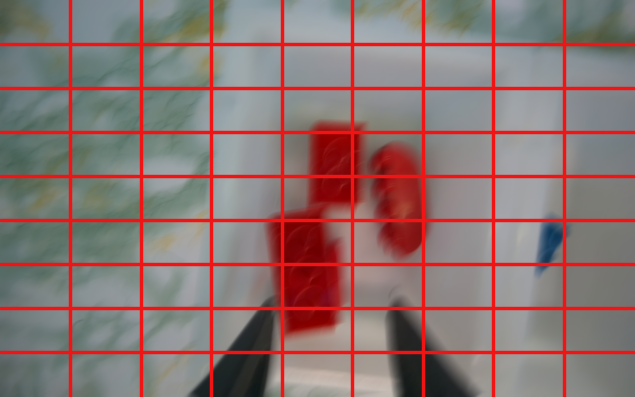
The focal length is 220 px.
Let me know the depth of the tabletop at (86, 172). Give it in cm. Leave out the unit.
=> 15.9
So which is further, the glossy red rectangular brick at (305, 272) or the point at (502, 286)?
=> glossy red rectangular brick at (305, 272)
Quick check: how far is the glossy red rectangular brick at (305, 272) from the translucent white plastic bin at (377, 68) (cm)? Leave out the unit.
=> 10.4
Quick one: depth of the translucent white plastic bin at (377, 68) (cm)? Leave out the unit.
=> 9.5
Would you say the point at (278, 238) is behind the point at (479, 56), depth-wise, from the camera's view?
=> yep
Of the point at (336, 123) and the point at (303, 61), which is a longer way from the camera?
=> point at (336, 123)
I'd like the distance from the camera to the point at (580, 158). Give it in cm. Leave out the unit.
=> 16.4
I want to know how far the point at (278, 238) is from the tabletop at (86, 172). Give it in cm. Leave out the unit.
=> 15.4
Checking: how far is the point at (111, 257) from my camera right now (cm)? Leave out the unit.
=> 16.1
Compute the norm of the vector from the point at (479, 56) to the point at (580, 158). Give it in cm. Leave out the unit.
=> 15.2
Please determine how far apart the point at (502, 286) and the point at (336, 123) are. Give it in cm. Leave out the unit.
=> 12.4
